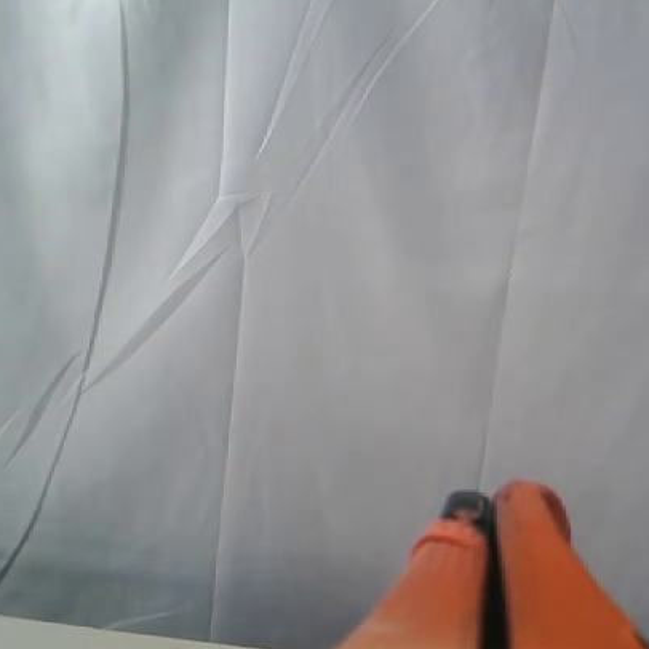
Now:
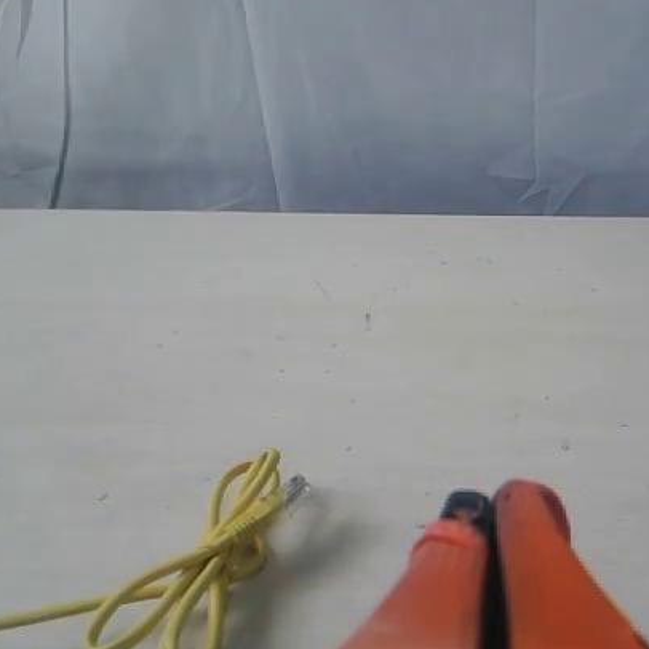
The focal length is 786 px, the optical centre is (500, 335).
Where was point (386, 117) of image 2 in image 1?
[332, 554]
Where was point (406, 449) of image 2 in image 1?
out of view
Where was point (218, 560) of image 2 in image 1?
out of view
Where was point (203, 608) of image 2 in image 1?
out of view
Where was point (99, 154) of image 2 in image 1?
[52, 553]
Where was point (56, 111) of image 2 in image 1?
[25, 510]
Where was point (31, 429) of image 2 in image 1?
out of view
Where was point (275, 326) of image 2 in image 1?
out of view
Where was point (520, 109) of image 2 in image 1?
hidden
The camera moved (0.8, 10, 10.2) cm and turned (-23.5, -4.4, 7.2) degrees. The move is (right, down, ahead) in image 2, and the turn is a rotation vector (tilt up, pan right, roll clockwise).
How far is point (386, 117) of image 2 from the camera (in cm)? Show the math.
Match in image 1: (332, 554)
Lens distortion: small
Corrected for the turn = (332, 554) rotated by (23.5, 4.4, -7.2) degrees = (407, 240)
Shift in y = 240 − 117 = 123 px
Pixels from centre = 240 − 335 = -95 px
Depth = (focal length × move down − pixels from centre × move ahead) / shift = (786 × 10 − (-95) × 10.2) / 123 = (7860 − (-969)) / 123 = 8829 / 123 = 71.8 cm
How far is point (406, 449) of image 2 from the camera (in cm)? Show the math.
Match in image 1: out of view, so can't triangulate
Depth by eye ≈ 41.8 cm
